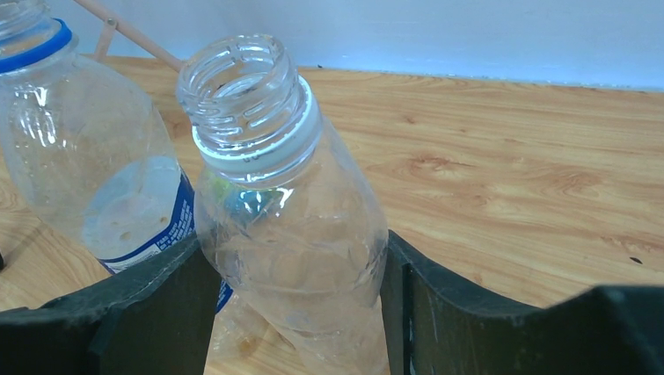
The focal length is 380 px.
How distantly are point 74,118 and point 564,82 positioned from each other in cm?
47.1

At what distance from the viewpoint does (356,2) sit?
0.46 metres

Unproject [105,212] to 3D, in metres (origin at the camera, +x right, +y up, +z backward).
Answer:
(-0.086, -0.010, -0.139)

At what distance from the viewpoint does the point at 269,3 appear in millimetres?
498

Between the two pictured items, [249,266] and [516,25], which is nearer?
[249,266]

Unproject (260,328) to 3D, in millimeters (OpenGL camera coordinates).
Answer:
(-52, -102, -270)

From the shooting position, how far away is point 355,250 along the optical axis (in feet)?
0.37

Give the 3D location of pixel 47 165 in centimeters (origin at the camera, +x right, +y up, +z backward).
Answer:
(-9.8, 0.8, -12.5)

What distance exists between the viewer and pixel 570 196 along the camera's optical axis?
0.31 meters

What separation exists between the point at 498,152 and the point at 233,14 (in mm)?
404

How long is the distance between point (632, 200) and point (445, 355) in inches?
12.45

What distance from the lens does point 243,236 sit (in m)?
0.11

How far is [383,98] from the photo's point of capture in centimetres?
44.4

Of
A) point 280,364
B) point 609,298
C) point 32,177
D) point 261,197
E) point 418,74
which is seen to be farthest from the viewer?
point 418,74

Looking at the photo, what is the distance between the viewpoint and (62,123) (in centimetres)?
12.1

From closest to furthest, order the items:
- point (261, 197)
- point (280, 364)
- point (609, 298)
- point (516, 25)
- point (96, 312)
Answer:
1. point (609, 298)
2. point (96, 312)
3. point (261, 197)
4. point (280, 364)
5. point (516, 25)

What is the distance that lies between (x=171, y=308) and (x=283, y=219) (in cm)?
3.6

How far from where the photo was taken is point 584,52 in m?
0.41

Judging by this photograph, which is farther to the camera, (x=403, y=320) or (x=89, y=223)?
(x=89, y=223)

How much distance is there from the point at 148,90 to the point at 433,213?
45.7cm

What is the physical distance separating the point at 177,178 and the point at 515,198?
26.9 centimetres

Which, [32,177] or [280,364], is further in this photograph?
[280,364]

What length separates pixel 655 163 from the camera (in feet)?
1.06
